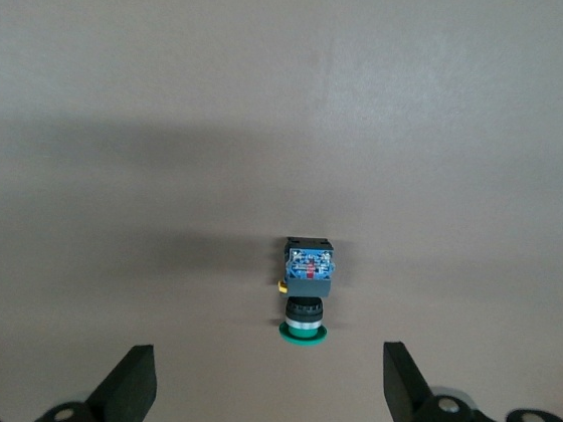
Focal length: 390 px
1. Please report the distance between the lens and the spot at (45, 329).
0.33 metres
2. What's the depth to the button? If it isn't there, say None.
0.28 metres
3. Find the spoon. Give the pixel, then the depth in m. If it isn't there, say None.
None
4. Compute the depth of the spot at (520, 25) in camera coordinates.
0.27 metres
